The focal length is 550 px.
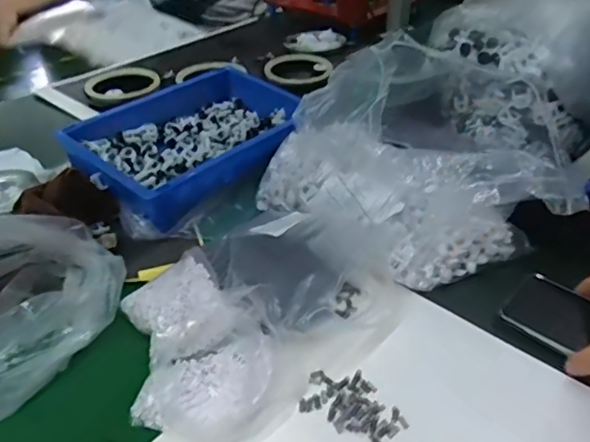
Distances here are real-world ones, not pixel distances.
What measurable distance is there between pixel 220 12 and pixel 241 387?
4.228ft

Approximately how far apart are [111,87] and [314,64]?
1.182 ft

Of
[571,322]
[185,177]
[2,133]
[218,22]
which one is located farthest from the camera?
[218,22]

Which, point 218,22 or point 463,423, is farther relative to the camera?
point 218,22

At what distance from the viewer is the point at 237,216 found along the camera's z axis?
28.21 inches

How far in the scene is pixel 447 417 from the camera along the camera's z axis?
1.570 ft

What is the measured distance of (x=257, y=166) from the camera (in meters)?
0.786

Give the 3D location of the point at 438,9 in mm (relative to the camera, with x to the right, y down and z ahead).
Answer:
(371, -547, 1391)

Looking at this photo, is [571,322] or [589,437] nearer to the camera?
[589,437]

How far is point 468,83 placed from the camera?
2.165 feet

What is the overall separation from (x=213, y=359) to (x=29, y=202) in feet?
0.940

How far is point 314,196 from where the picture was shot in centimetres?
60.8

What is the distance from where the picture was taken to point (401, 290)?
560 mm

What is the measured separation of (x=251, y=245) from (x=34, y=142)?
53.3 cm

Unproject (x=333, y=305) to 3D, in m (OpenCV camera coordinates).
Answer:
(0.039, 0.085, 0.554)

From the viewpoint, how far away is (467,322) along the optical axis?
1.757ft

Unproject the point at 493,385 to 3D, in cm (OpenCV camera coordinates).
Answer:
(18.2, 15.1, 49.2)

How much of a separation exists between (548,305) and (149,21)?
123.5cm

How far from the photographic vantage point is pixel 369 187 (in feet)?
1.889

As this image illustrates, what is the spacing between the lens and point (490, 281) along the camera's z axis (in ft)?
1.897

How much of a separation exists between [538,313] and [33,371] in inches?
18.28

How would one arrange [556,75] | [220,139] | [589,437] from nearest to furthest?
1. [589,437]
2. [556,75]
3. [220,139]

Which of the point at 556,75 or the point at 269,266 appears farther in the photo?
the point at 556,75
